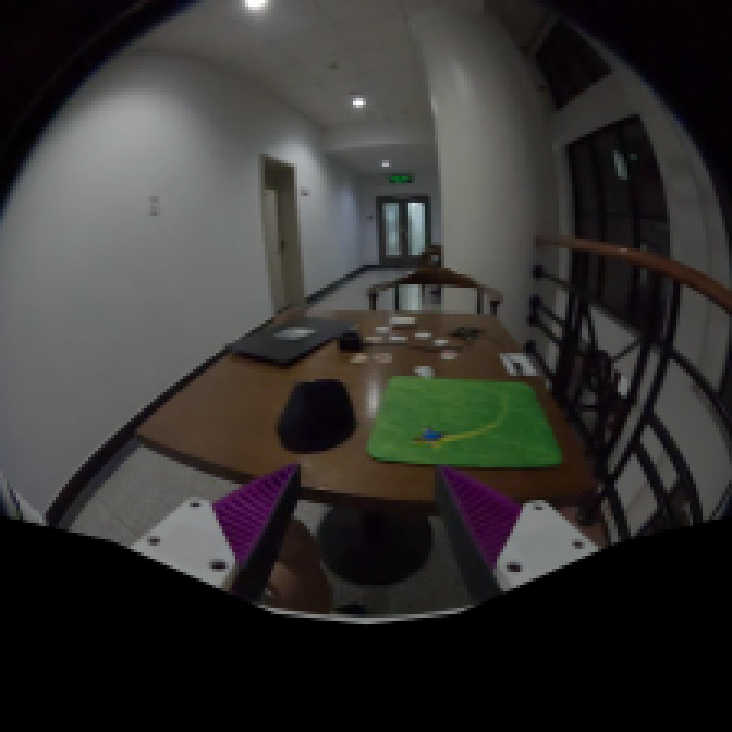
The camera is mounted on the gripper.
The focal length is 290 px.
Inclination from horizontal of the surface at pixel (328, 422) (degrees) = 46°
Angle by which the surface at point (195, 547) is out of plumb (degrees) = 69°
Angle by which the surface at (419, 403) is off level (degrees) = 1°
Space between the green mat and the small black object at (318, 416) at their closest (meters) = 0.024 m
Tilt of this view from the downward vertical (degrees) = 64°
